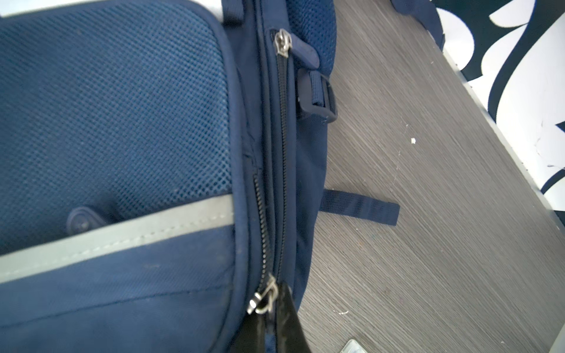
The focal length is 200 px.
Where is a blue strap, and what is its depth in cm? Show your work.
Pixel: (340, 202)
Edges: (358, 217), (362, 195)
Apparent size = sqrt((362 - 358)^2 + (217 - 195)^2) = 22 px
True size ≈ 2.4 cm
Distance from the camera = focal length * true size / apparent size = 200 * 2.4 / 22 = 21.8 cm
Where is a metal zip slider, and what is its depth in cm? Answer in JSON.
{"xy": [269, 294], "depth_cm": 7.4}
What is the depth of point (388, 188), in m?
0.239
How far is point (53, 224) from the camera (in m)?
0.069
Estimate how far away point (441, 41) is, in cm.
26.0
